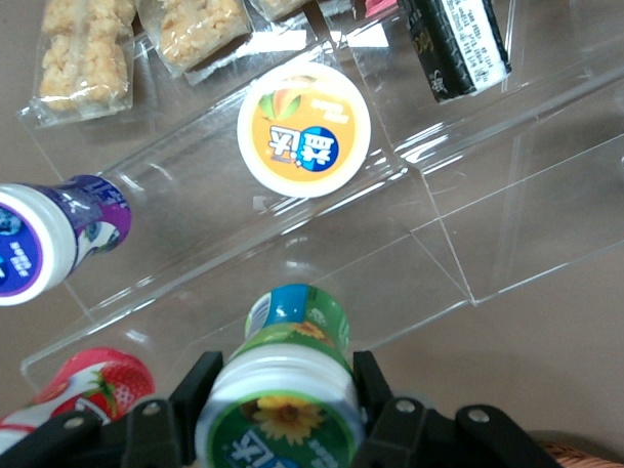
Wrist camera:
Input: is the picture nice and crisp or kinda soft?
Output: it's a bit soft and grainy, though the bigger shapes and colours are still easy to make out.
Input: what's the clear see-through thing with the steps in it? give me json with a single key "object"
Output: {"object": "clear plastic display stand"}
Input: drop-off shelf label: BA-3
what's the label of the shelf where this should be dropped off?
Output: it should go to shelf BA-3.
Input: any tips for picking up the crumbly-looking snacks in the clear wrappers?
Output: grip gently so they don't crumble
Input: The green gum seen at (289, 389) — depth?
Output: 114 mm
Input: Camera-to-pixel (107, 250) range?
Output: 241 mm
